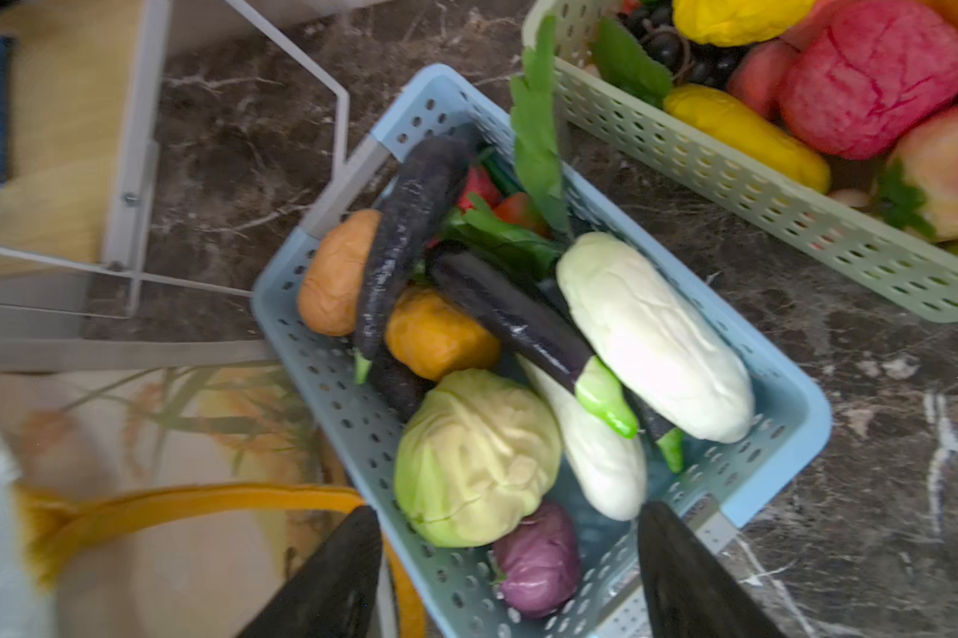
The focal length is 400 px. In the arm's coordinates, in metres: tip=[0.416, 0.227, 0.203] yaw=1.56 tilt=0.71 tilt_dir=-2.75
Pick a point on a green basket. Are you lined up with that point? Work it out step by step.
Green basket: at (924, 279)
Where the gripper would land if it went straight down: (585, 436)
Offset right in the picture ≈ 0.166 m
Offset up in the picture ≈ 0.075 m
Picture right, in the arm's axes = (cos(yaw), sin(yaw)) = (cos(1.56), sin(1.56)) = (0.011, 1.000)
Picture up, in the arm's axes = (-sin(yaw), cos(yaw)) = (-1.000, 0.011)
Move = offset right × picture right + offset up × picture up = 0.166 × (0.011, 1.000) + 0.075 × (-1.000, 0.011) = (-0.073, 0.167) m
New position = tip + move = (0.416, 0.227) + (-0.073, 0.167) = (0.343, 0.394) m
Distance to move = √((-0.073)² + 0.167²) = 0.182 m
Lined up (within 0.02 m)? 0.182 ≥ 0.02, so no
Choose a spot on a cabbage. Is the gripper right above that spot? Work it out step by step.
Cabbage: at (481, 440)
Where the gripper would land if it went straight down: (585, 436)
Offset right in the picture ≈ -0.046 m
Offset up in the picture ≈ 0.003 m
Picture right, in the arm's axes = (cos(yaw), sin(yaw)) = (cos(1.56), sin(1.56)) = (0.011, 1.000)
Picture up, in the arm's axes = (-sin(yaw), cos(yaw)) = (-1.000, 0.011)
Move = offset right × picture right + offset up × picture up = -0.046 × (0.011, 1.000) + 0.003 × (-1.000, 0.011) = (-0.004, -0.046) m
New position = tip + move = (0.416, 0.227) + (-0.004, -0.046) = (0.412, 0.181) m
Distance to move = √((-0.004)² + (-0.046)²) = 0.046 m
Lined up (within 0.02 m)? 0.046 ≥ 0.02, so no
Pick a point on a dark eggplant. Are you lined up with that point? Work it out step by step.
Dark eggplant: at (508, 310)
Where the gripper would land if it went straight down: (585, 436)
Offset right in the picture ≈ -0.037 m
Offset up in the picture ≈ 0.067 m
Picture right, in the arm's axes = (cos(yaw), sin(yaw)) = (cos(1.56), sin(1.56)) = (0.011, 1.000)
Picture up, in the arm's axes = (-sin(yaw), cos(yaw)) = (-1.000, 0.011)
Move = offset right × picture right + offset up × picture up = -0.037 × (0.011, 1.000) + 0.067 × (-1.000, 0.011) = (-0.067, -0.036) m
New position = tip + move = (0.416, 0.227) + (-0.067, -0.036) = (0.349, 0.191) m
Distance to move = √((-0.067)² + (-0.036)²) = 0.076 m
Lined up (within 0.02 m)? 0.076 ≥ 0.02, so no
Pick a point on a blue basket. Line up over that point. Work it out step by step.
Blue basket: at (732, 477)
Where the gripper would land if it went straight down: (585, 436)
Offset right in the picture ≈ 0.072 m
Offset up in the picture ≈ -0.013 m
Picture right, in the arm's axes = (cos(yaw), sin(yaw)) = (cos(1.56), sin(1.56)) = (0.011, 1.000)
Picture up, in the arm's axes = (-sin(yaw), cos(yaw)) = (-1.000, 0.011)
Move = offset right × picture right + offset up × picture up = 0.072 × (0.011, 1.000) + (-0.013) × (-1.000, 0.011) = (0.014, 0.072) m
New position = tip + move = (0.416, 0.227) + (0.014, 0.072) = (0.430, 0.299) m
Distance to move = √(0.014² + 0.072²) = 0.073 m
Lined up before moving (within 0.02 m)? 0.073 ≥ 0.02, so no
